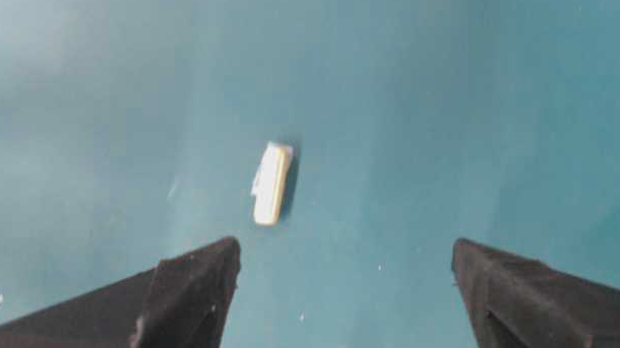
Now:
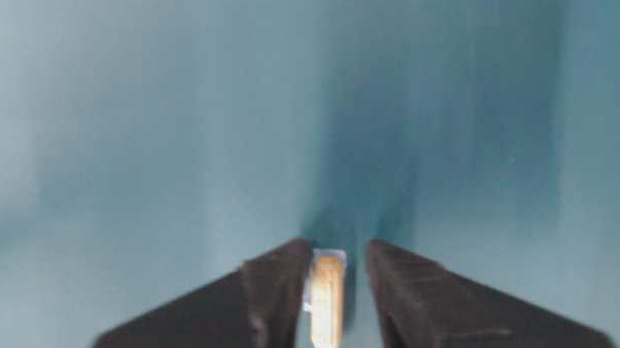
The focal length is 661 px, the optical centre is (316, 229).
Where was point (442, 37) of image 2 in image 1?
[385, 1]
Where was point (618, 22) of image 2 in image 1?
[511, 10]
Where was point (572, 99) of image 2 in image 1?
[474, 61]
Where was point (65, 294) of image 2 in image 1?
[67, 155]
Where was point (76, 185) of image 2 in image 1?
[96, 68]
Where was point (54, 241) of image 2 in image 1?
[68, 110]
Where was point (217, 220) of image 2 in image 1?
[197, 112]
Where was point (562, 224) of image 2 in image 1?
[460, 156]
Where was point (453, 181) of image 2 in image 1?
[381, 109]
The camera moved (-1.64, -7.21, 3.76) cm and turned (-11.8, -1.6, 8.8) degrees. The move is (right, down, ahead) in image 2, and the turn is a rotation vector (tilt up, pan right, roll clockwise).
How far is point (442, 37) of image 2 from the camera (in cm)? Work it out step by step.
In image 1: (385, 1)
Lens distortion: small
Corrected for the turn = (385, 1) rotated by (11.8, 1.6, -8.8) degrees = (361, -177)
Parallax in y = -177 - 37 = -214 px
Pixels from centre = -177 - 229 = -406 px
Depth = (focal length * move down - pixels from centre * move ahead) / parallax = (661 * (-7.21) - (-406) * 3.76) / (-214) = (-4765.81 - (-1526.56)) / (-214) = -3239.25 / (-214) = 15.1 cm
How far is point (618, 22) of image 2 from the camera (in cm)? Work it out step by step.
In image 1: (511, 10)
Lens distortion: small
Corrected for the turn = (511, 10) rotated by (11.8, 1.6, -8.8) degrees = (501, -190)
Parallax in y = -190 - 22 = -212 px
Pixels from centre = -190 - 229 = -419 px
Depth = (focal length * move down - pixels from centre * move ahead) / parallax = (661 * (-7.21) - (-419) * 3.76) / (-212) = (-4765.81 - (-1575.44)) / (-212) = -3190.37 / (-212) = 15.0 cm
